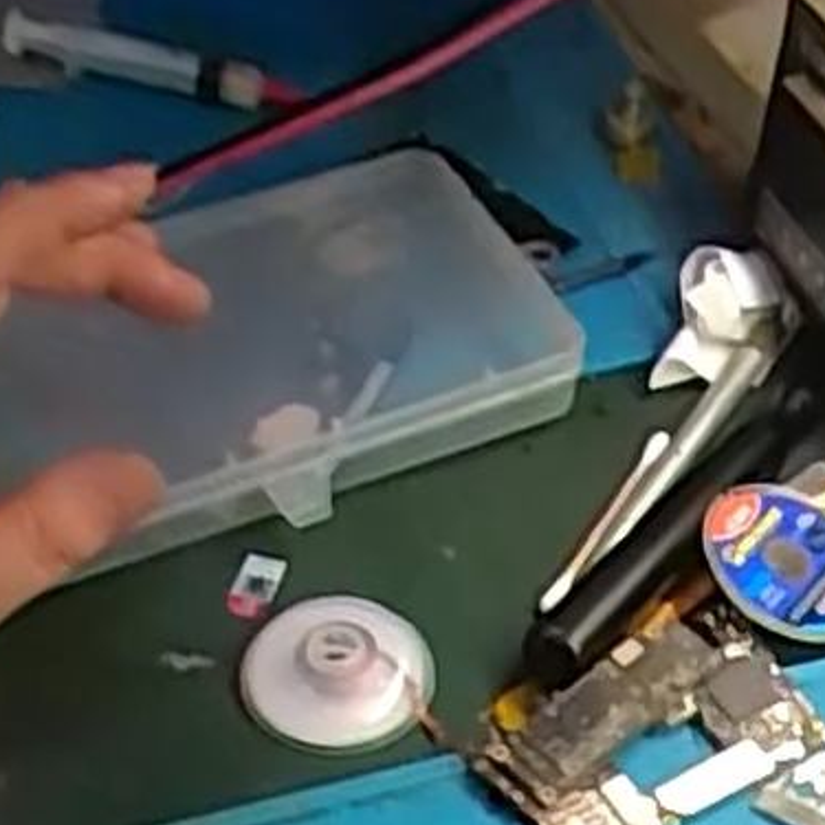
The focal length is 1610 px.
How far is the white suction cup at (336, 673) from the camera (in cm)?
37.9
